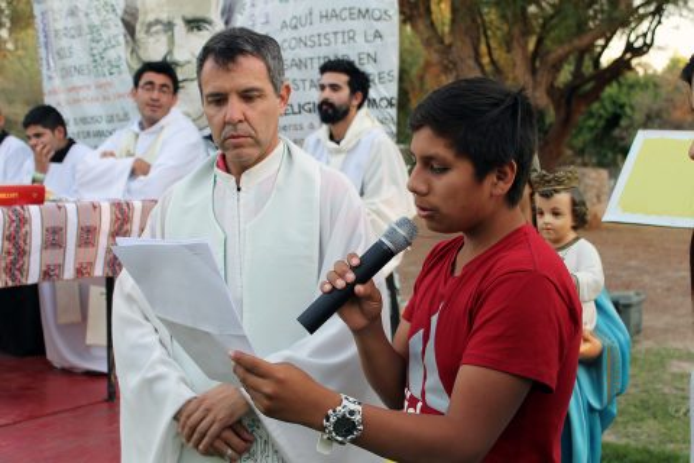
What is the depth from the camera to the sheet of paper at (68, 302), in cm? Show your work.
Opposite edges: (66, 280), (69, 324)
Actual size parallel to the image plane ≈ 30.2 cm
Size in pixels = √((69 - 66)² + (324 - 280)²) = 44 px
Focal length ≈ 800 px
Depth = focal length × actual size / size in pixels = 800 × 30.2 / 44 = 549.1 cm
